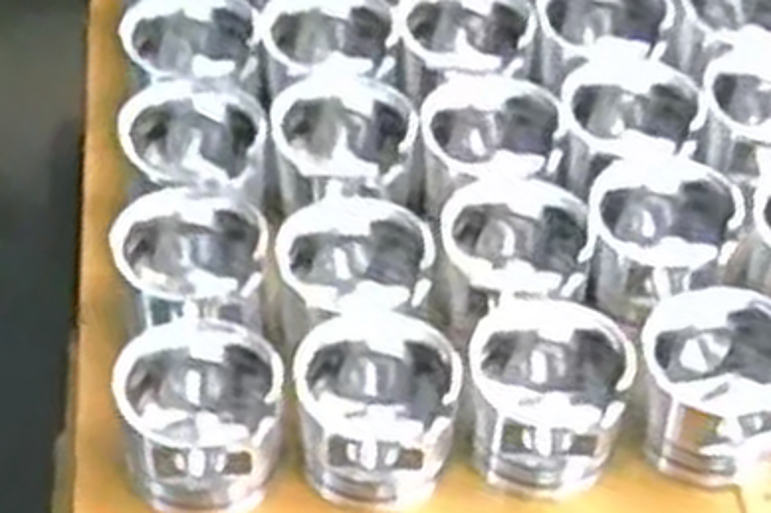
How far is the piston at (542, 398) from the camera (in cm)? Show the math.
Edge pixels: (551, 300), (551, 498)
Actual size ≈ 14.3 cm
Size in pixels = 498 − 300 = 198 px
Focal length ≈ 1540 px
Distance = focal length × actual size / size in pixels = 1540 × 14.3 / 198 = 111.2 cm
